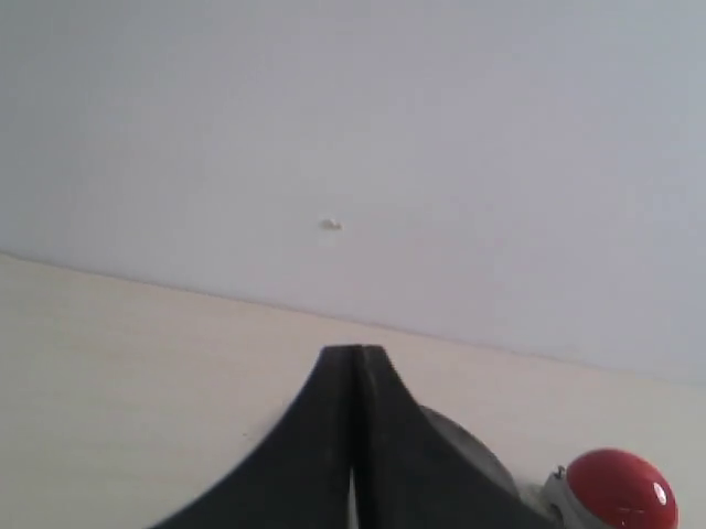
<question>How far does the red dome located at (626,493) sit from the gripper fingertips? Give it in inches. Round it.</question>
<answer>Distance is 17 inches.</answer>
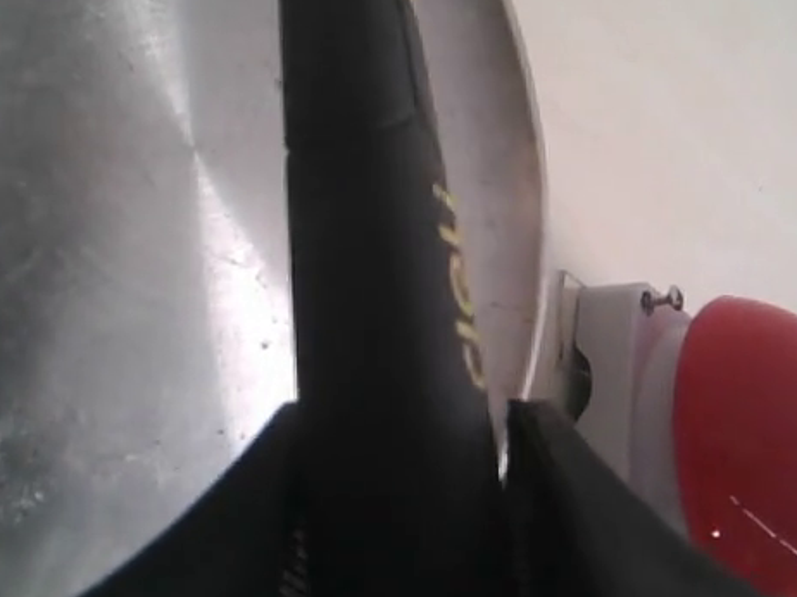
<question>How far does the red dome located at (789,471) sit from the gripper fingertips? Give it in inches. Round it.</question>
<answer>Distance is 6 inches.</answer>
